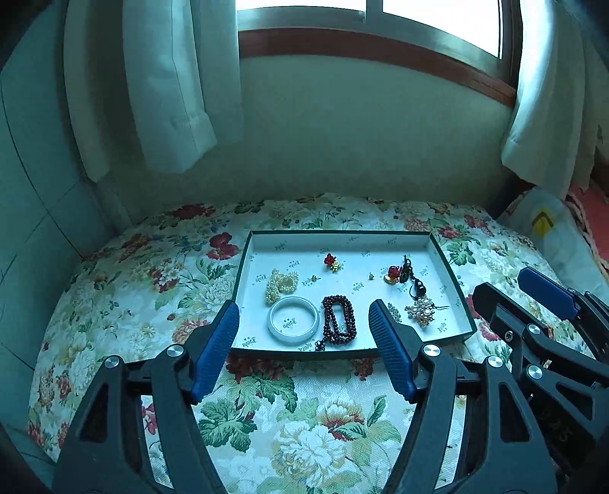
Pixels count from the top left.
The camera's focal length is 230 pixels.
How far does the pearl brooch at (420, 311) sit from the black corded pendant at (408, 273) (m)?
0.079 m
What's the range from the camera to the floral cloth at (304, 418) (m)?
0.207 m
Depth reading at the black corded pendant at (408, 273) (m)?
0.356 m
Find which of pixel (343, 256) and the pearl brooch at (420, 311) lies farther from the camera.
pixel (343, 256)
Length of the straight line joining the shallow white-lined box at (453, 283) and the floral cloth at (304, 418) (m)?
0.287 m
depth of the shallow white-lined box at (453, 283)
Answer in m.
0.312 m
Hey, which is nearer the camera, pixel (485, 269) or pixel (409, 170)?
pixel (485, 269)
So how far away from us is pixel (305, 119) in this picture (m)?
0.486 m
